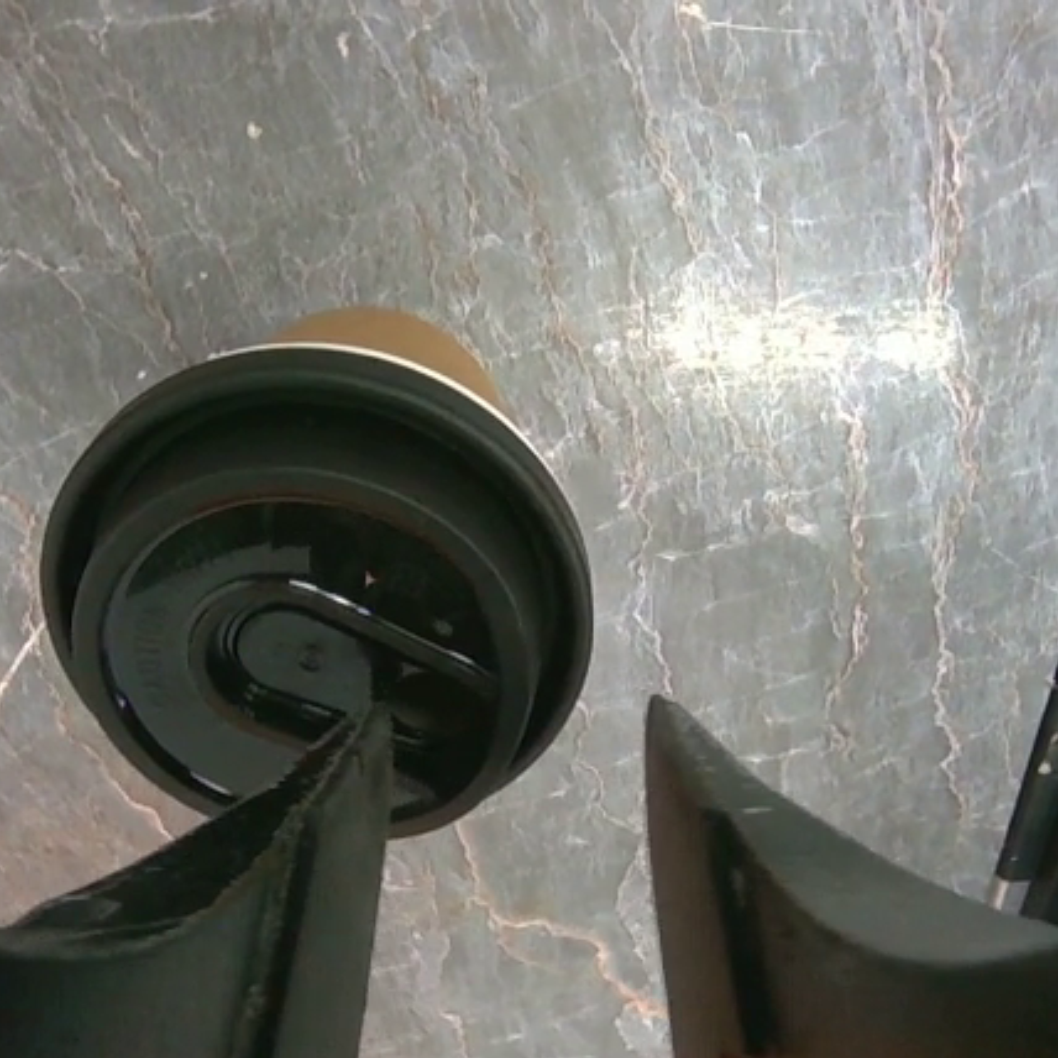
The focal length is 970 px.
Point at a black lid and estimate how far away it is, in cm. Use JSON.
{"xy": [317, 582], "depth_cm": 14.2}
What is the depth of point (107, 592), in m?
0.144
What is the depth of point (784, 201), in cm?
22.2
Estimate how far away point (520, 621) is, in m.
0.142
